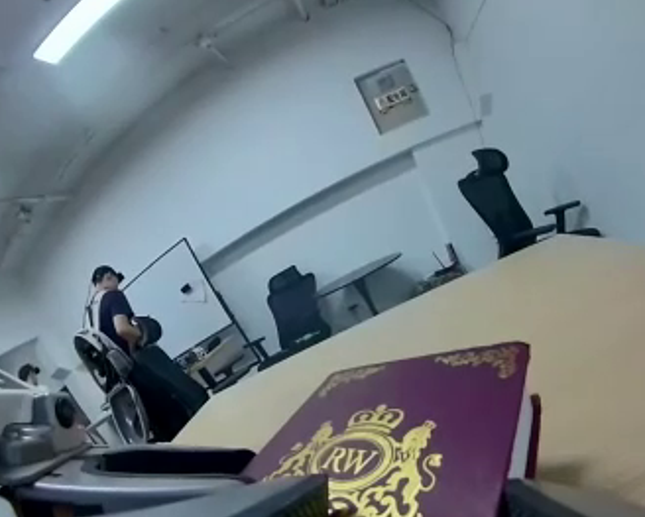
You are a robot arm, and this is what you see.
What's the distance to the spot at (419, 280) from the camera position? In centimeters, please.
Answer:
~258.8 centimeters.
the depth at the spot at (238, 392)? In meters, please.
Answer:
~0.681 meters.
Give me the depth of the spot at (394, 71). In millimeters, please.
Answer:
~2408 millimeters.
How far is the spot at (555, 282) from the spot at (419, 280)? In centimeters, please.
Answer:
~230.2 centimeters.
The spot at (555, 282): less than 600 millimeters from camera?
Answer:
Yes.
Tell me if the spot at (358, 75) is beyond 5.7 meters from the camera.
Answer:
No.
